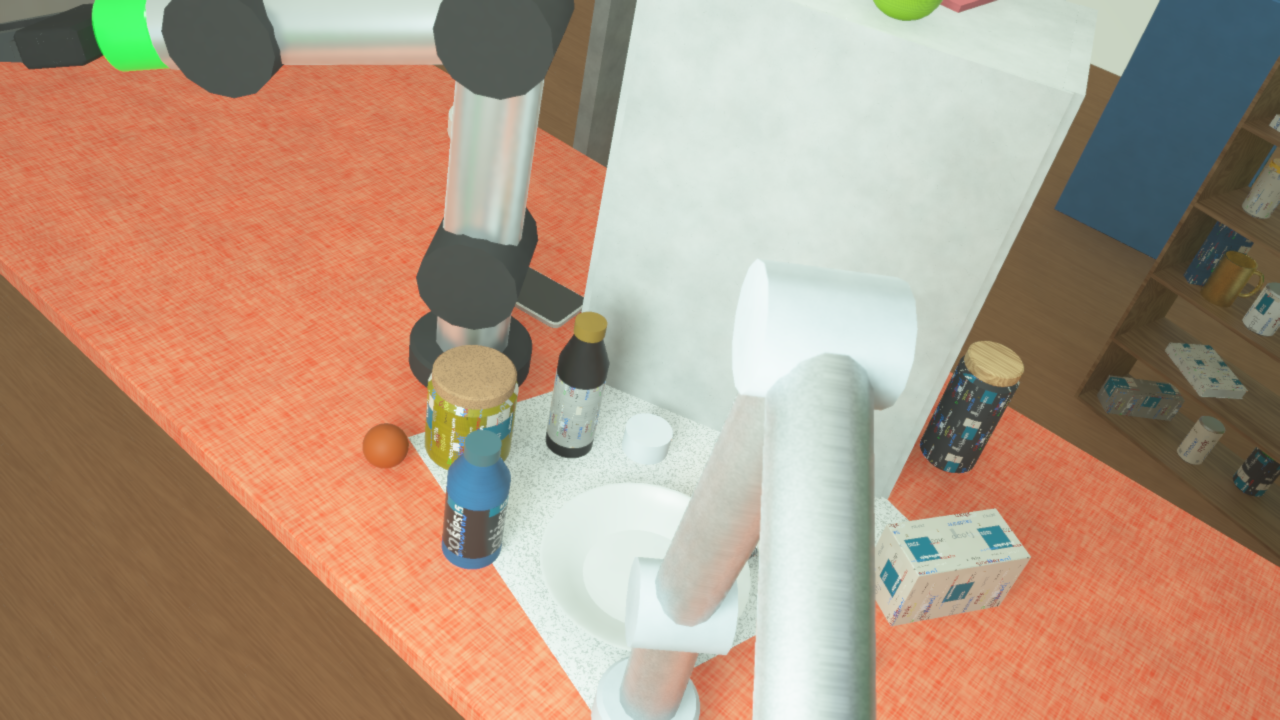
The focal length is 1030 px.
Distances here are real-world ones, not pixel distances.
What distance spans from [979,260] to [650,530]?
1.261ft

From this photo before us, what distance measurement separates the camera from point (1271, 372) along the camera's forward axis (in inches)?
123.16

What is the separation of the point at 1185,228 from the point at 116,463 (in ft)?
8.164

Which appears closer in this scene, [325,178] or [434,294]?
[434,294]

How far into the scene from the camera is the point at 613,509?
3.192 feet

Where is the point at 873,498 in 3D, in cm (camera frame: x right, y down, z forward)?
(9.9, 5.9, 43.8)

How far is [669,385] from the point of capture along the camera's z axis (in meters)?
1.092

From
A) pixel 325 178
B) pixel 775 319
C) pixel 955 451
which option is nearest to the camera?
pixel 775 319

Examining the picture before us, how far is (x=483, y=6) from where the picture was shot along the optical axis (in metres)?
0.811

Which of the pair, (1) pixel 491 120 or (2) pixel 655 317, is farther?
(2) pixel 655 317

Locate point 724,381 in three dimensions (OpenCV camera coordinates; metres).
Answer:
(0.087, 0.022, 1.061)

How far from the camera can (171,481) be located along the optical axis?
208.4 cm

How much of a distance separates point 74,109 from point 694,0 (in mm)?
938

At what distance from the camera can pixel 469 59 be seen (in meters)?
0.840

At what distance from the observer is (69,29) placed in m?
0.876

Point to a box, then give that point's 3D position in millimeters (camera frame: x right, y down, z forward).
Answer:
[946,566], at (270, 182, 908)

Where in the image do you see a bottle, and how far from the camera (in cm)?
[578, 388], 97.2 cm

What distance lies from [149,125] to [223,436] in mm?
599

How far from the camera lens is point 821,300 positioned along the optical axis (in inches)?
17.79
